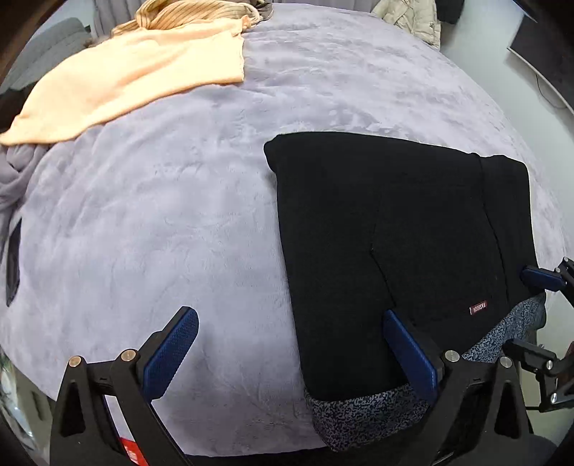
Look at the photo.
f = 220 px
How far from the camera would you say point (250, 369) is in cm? 12.2 cm
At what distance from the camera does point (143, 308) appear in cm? 13.2 cm
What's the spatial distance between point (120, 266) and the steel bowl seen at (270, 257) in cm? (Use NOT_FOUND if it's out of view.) NOT_FOUND
